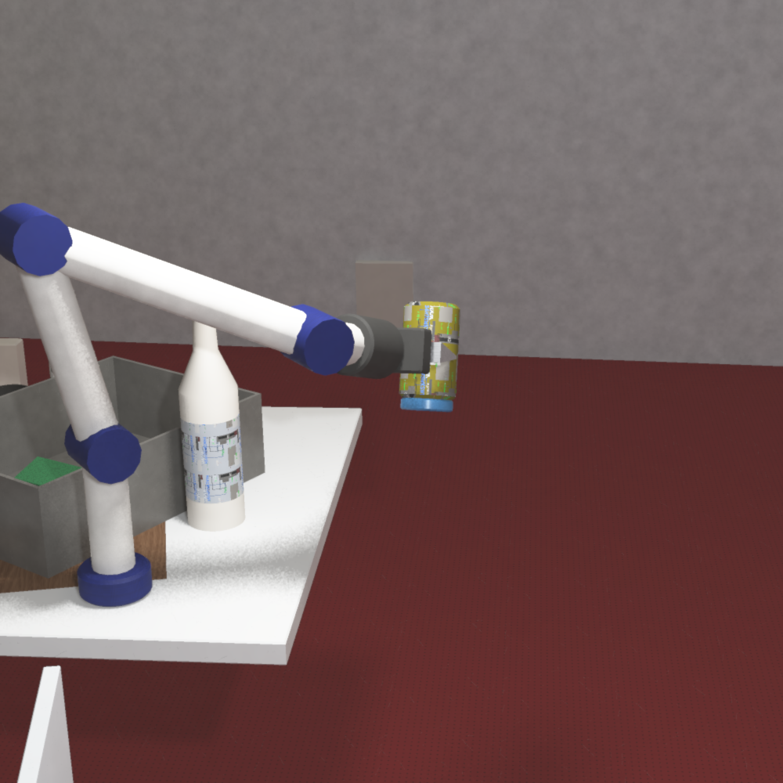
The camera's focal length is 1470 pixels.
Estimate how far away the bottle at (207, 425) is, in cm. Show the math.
Actual size ≈ 7.4 cm
Edges: (181, 427), (239, 423)
Size in pixels = √((239 − 181)² + (427 − 423)²) = 58 px
Depth = focal length × actual size / size in pixels = 1470 × 7.4 / 58 = 187.6 cm
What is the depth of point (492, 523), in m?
3.86
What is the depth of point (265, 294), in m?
5.23
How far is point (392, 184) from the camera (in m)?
5.01
